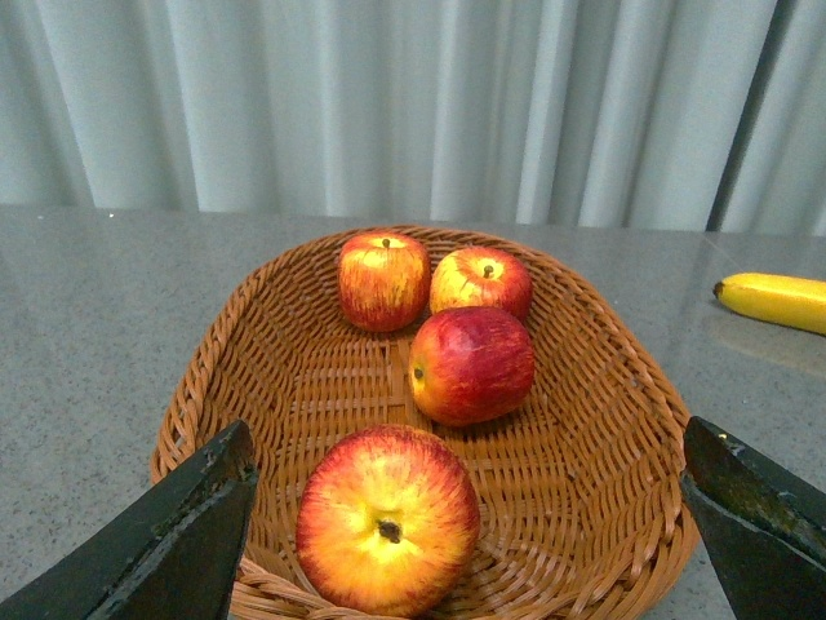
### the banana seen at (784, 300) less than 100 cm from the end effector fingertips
yep

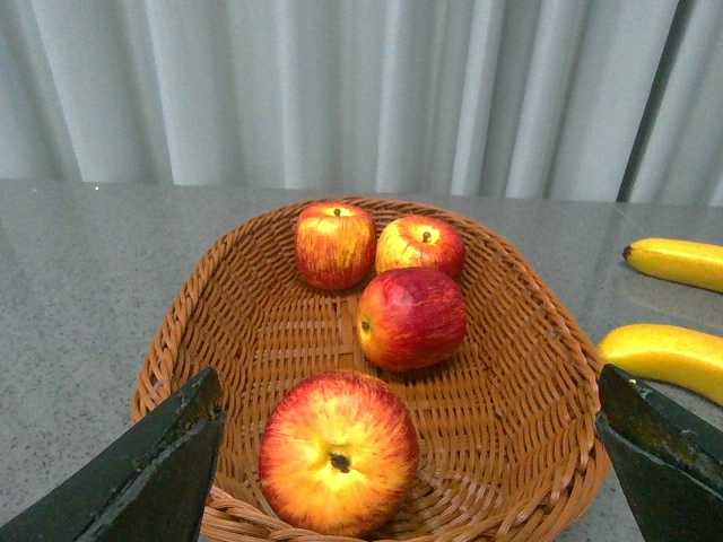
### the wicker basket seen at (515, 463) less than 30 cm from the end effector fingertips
yep

